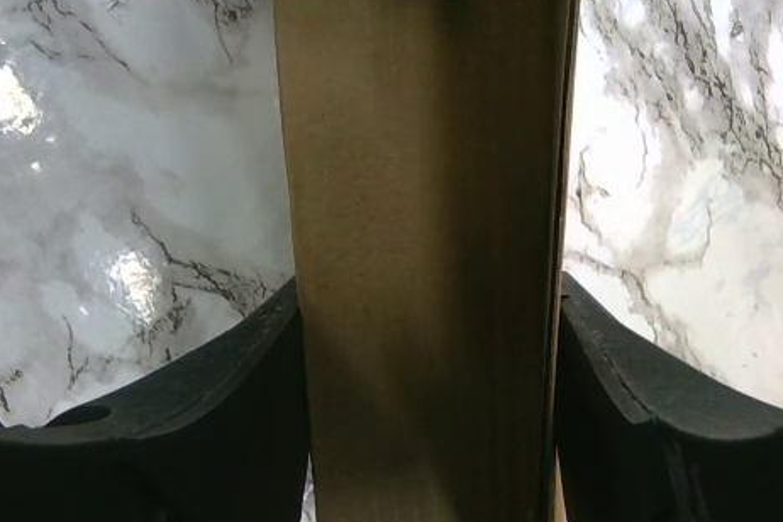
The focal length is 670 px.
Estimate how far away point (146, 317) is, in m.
0.197
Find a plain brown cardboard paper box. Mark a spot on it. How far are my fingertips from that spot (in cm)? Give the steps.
Where the fingertips would meet: at (434, 286), depth ≈ 14.9 cm
Plain brown cardboard paper box: at (426, 46), depth ≈ 11.3 cm
Ahead = object depth - fingertip depth = 11.3 - 14.9 = -3.6 cm
Right of the fingertips ≈ 0.0 cm
Down from the fingertips ≈ -4.5 cm
Total distance = √(ahead² + right² + down²) = √((-3.6)² + 0.0² + (-4.5)²) = 5.8 cm
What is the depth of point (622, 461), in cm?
6.9
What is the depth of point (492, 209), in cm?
11.9
